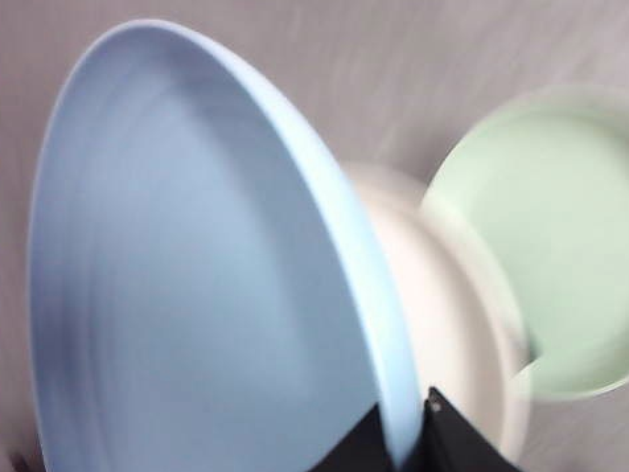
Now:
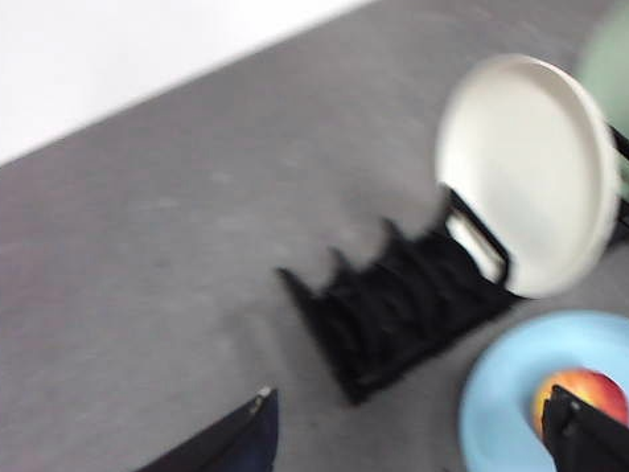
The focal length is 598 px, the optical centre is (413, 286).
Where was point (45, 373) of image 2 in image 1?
out of view
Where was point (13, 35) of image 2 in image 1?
out of view
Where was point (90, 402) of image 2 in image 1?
out of view
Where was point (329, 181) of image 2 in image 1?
[15, 273]
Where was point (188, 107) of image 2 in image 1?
out of view
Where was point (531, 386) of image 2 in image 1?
out of view
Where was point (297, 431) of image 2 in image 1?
out of view
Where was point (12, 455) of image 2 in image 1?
out of view
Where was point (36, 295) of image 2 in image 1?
out of view
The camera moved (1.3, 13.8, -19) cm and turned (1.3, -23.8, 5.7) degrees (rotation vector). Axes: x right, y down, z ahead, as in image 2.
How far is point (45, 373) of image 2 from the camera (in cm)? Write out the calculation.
Same point in image 1: out of view, so can't triangulate
Depth ~ 59.7 cm
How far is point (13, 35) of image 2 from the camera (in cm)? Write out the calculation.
Same point in image 1: out of view, so can't triangulate
Depth ~ 67.5 cm
